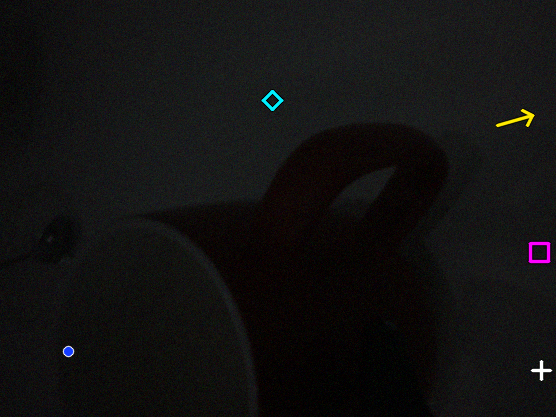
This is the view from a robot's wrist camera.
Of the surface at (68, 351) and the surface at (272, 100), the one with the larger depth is the surface at (272, 100).
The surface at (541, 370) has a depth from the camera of 14.0 centimeters.
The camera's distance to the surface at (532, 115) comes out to 14.3 centimeters.
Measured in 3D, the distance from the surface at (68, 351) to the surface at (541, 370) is 12.9 centimeters.
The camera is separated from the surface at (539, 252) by 14.1 centimeters.
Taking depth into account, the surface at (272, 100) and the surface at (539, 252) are 10.8 centimeters apart.
